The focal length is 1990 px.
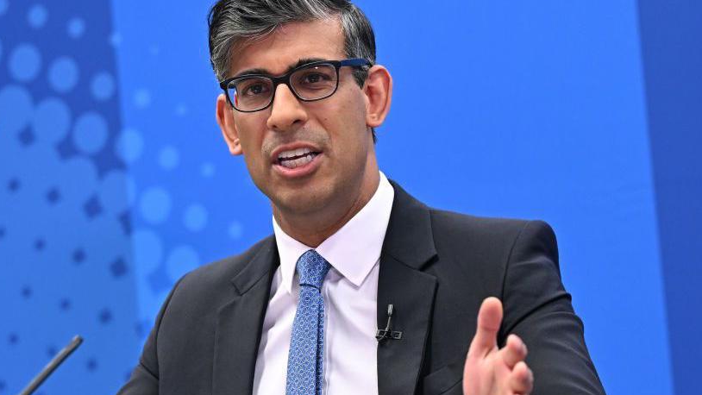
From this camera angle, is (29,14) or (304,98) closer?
(304,98)

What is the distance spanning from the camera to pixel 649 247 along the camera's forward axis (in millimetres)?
5089

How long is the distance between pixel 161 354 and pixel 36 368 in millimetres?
2252

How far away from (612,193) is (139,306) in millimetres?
1691

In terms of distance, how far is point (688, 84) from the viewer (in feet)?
16.5

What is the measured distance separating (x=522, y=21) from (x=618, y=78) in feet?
1.11

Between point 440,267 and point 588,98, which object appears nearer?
point 440,267

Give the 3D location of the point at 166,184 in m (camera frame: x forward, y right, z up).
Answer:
(6.05, -0.56, 0.04)

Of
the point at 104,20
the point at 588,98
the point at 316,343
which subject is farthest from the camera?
the point at 104,20

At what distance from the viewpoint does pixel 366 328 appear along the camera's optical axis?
377 centimetres

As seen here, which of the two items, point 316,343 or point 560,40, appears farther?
point 560,40

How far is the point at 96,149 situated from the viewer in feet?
20.4

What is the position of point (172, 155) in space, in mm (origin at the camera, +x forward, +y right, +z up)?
(6028, -543, 127)

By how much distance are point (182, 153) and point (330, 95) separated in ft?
7.19

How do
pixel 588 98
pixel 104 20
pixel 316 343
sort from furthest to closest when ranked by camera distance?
pixel 104 20 > pixel 588 98 > pixel 316 343

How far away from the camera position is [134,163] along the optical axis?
612 centimetres

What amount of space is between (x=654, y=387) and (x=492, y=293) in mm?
1558

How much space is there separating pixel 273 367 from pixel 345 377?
207 millimetres

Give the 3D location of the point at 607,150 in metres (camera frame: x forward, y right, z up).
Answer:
(5.17, 0.67, 0.12)

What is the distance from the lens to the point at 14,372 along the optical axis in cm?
635

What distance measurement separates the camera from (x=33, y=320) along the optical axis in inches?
249

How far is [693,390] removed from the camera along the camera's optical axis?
5.01 m

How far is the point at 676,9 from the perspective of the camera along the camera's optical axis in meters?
5.06
